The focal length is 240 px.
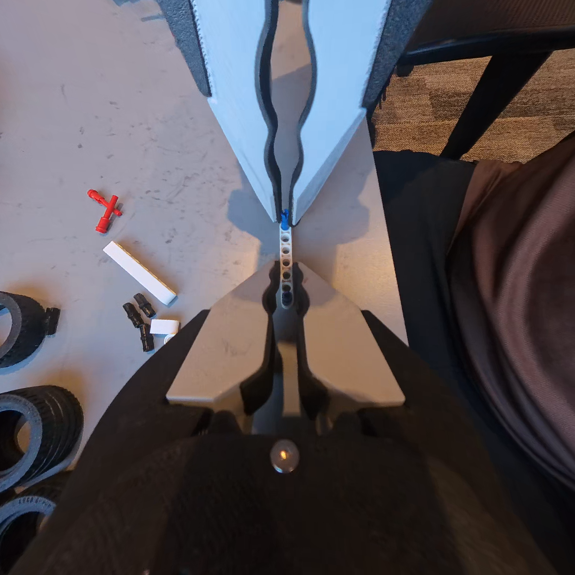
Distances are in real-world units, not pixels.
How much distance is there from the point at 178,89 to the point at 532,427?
38.3 centimetres

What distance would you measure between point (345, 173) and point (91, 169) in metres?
0.180

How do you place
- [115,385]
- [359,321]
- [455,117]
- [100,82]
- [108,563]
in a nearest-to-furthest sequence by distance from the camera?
[108,563] → [359,321] → [115,385] → [100,82] → [455,117]

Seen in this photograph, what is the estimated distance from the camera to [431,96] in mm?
1059

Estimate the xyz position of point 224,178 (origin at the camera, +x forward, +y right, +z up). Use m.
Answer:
(0.170, -0.044, 0.077)

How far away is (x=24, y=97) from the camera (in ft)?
0.606

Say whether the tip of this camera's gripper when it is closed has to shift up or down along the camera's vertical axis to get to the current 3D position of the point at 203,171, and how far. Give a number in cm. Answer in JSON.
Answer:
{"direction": "up", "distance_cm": 6.8}

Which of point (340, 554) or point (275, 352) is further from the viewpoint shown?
point (275, 352)

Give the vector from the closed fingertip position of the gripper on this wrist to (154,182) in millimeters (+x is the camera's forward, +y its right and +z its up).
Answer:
(17, -92, 59)

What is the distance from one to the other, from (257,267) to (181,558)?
5.11 inches

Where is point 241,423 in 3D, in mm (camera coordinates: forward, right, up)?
(74, -14, -41)

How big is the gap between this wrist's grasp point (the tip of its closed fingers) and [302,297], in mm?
52

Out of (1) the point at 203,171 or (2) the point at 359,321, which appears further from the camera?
(1) the point at 203,171

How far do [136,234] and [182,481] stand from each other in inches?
6.16

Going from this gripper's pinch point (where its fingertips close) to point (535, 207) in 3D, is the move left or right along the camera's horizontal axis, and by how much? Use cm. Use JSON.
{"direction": "right", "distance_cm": 18.6}

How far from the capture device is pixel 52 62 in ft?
0.633

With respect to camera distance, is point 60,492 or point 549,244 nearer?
point 60,492

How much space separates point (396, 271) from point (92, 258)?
0.257 metres

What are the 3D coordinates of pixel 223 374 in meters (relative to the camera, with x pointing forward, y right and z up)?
(0.070, -0.019, -0.025)

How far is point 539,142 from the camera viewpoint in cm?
100.0

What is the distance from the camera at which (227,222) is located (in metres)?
0.162

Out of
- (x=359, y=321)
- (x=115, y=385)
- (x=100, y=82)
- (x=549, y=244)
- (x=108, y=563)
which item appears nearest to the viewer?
(x=108, y=563)

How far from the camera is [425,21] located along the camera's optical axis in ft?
0.657

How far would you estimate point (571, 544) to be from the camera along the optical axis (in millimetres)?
198

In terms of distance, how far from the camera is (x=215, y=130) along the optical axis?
18.0 centimetres

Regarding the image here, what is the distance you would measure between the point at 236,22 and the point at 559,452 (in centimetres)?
32.4

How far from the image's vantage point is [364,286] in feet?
0.501
